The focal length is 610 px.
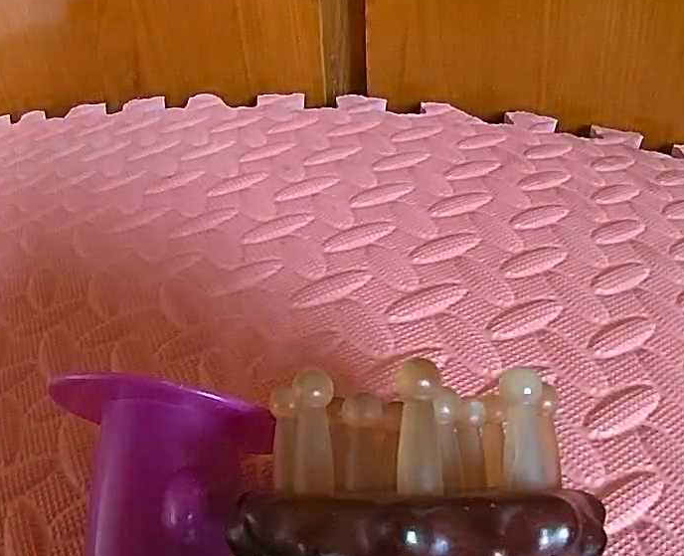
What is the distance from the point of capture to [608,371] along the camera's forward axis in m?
0.165

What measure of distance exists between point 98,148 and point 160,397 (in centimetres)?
24.7

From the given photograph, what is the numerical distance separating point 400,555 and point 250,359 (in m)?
0.108

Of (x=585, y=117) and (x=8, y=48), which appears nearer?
(x=585, y=117)

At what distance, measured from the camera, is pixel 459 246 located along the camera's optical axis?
217 millimetres

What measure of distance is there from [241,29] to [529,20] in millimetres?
157

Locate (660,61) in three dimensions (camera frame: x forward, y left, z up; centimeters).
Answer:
(27.5, -15.6, 12.2)

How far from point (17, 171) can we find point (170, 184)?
11.6 cm

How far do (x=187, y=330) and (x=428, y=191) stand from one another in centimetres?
11.4

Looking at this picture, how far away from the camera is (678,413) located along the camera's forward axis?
0.496 feet

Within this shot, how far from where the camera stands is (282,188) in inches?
10.11

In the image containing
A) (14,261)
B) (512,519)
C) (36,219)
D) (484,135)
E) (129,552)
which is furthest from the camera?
(484,135)

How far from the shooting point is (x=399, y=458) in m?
0.088

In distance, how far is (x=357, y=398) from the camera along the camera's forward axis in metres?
0.097

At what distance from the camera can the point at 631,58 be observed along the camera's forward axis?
279 mm

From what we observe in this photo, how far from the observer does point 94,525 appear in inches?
4.09

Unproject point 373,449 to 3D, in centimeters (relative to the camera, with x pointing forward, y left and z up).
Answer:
(9.3, -0.5, -2.7)

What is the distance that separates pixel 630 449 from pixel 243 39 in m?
0.299

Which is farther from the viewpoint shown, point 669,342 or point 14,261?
point 14,261

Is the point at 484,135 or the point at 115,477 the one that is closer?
the point at 115,477

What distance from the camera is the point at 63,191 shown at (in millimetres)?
279

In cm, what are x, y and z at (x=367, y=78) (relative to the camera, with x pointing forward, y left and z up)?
(33.6, -1.1, 11.4)

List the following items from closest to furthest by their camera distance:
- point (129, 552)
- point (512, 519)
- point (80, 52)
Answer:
1. point (512, 519)
2. point (129, 552)
3. point (80, 52)
